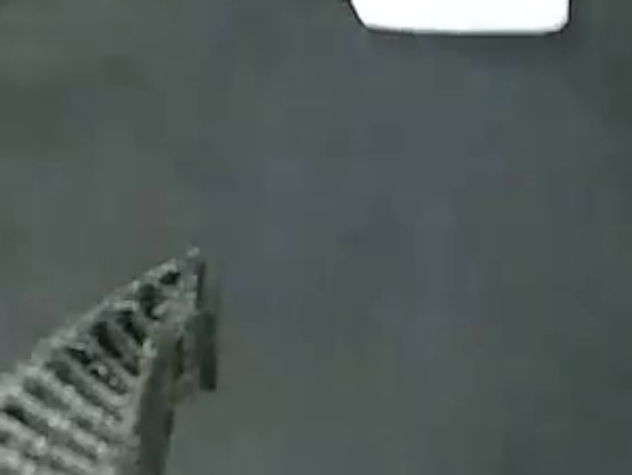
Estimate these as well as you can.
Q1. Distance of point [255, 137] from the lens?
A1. 24.5 centimetres

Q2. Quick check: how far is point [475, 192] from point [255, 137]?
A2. 6.0 centimetres

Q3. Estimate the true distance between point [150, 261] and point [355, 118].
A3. 6.5 centimetres

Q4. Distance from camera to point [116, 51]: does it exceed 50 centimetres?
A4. no

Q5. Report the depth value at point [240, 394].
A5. 25.8 centimetres

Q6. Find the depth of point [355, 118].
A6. 24.6 centimetres

